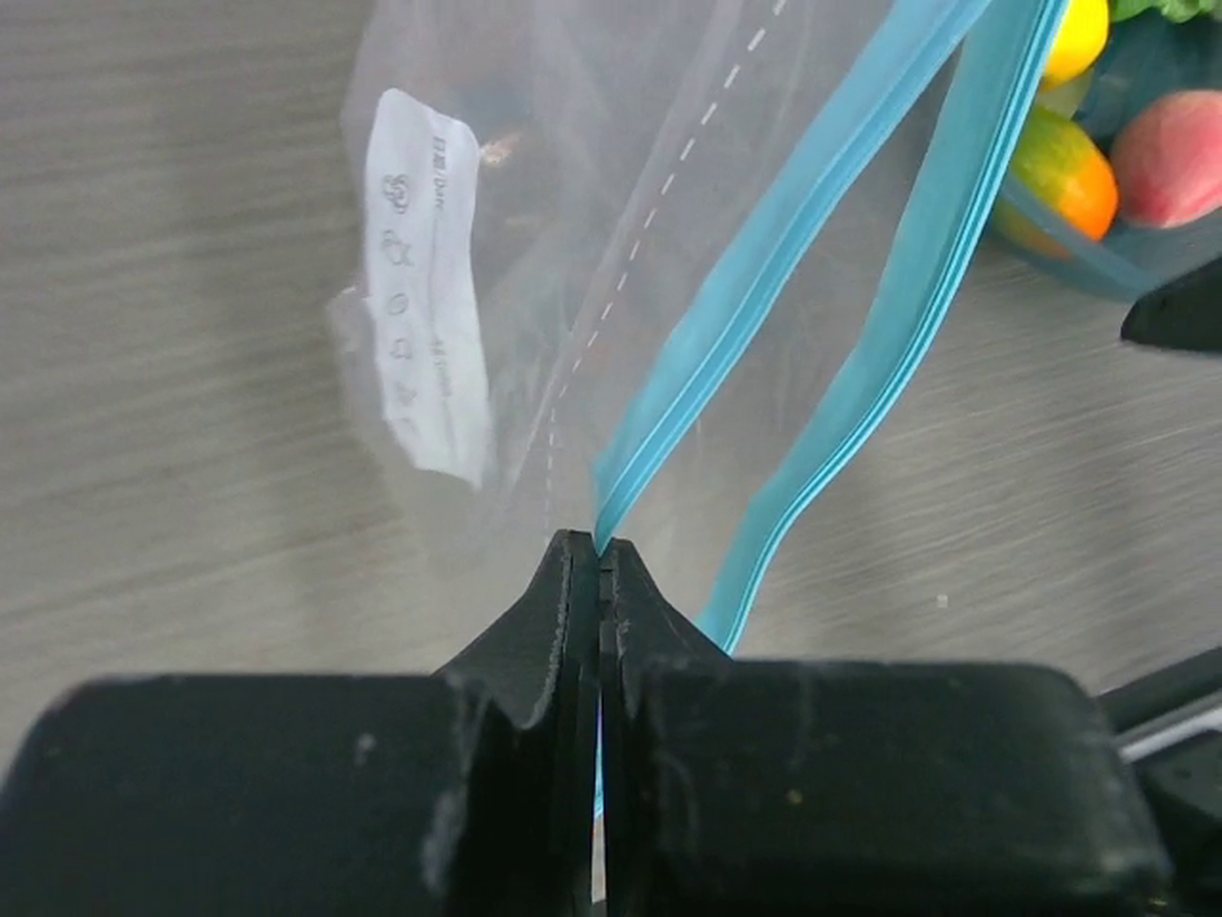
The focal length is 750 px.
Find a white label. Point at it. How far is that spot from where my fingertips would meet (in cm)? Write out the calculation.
Where the fingertips would meet: at (595, 554), depth: about 14.9 cm
White label: at (422, 163), depth: about 36.0 cm
Forward = object depth - fingertip depth = 36.0 - 14.9 = 21.1 cm
Right of the fingertips: about -8.8 cm
Down from the fingertips: about -16.2 cm
Distance = sqrt(forward^2 + right^2 + down^2) = sqrt(21.1^2 + (-8.8)^2 + (-16.2)^2) = 28.0 cm
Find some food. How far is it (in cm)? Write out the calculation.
Pixel: (1169, 151)
Opposite edges: (1166, 96), (1166, 228)
Size in the image = 228 - 96 = 132 px
True size: about 7.4 cm
Depth = focal length * true size / size in the image = 750 * 7.4 / 132 = 42.0 cm
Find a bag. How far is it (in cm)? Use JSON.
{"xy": [600, 182], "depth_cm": 39.8}
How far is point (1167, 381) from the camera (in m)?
0.50
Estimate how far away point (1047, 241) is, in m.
0.39
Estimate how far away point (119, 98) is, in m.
0.34
